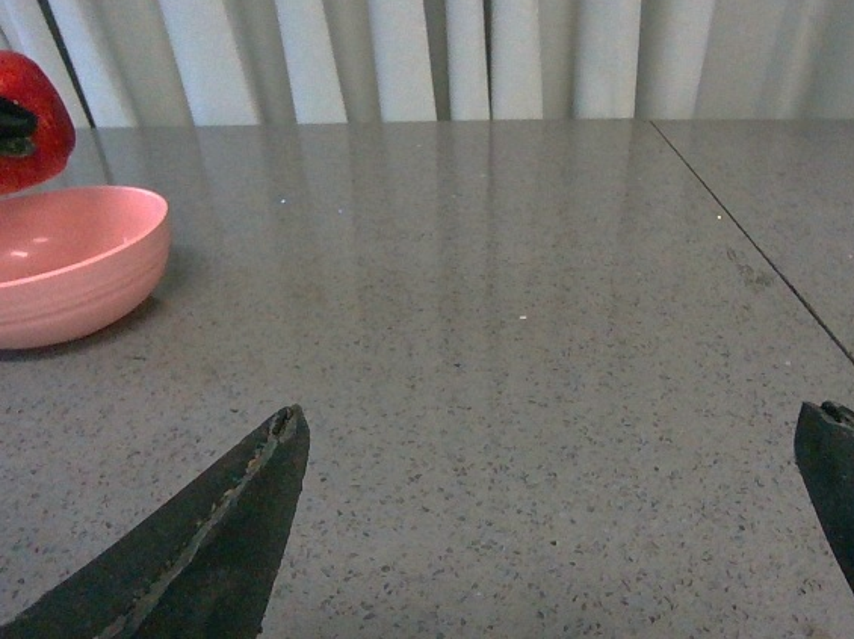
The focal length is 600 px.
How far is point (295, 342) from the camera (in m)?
0.338
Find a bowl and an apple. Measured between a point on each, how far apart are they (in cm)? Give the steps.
Bowl: at (76, 284), depth ≈ 29.9 cm
Apple: at (55, 141), depth ≈ 35.4 cm
Gap in the image plane ≈ 9.9 cm
Depth gap = 35.4 - 29.9 = 5.5 cm
Total distance = sqrt(gap in the image plane^2 + depth gap^2) = sqrt(9.9^2 + 5.5^2) = 11.3 cm
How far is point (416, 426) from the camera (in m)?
0.278
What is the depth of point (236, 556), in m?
0.076
